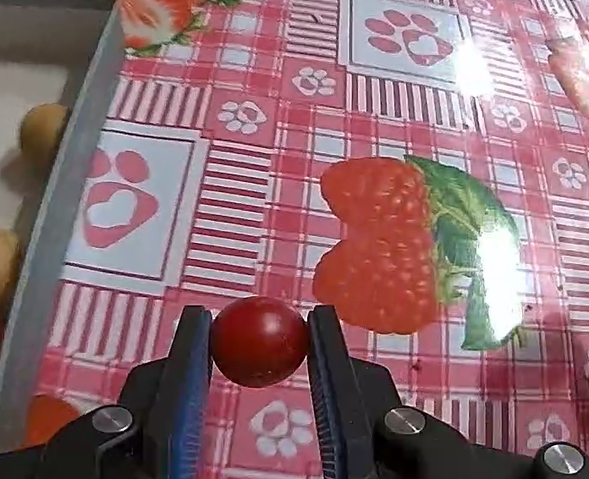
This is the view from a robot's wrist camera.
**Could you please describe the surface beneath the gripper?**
It is a shiny covering with a checked and striped pattern, decorated with paw prints and pictures of fruit.

**In this photo, does the spot at column 259, row 341 lie less than 60 mm from the point the shot was taken from? Answer yes or no.**
no

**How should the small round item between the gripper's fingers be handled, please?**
Gently, without squeezing hard

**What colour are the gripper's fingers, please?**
Black or dark grey

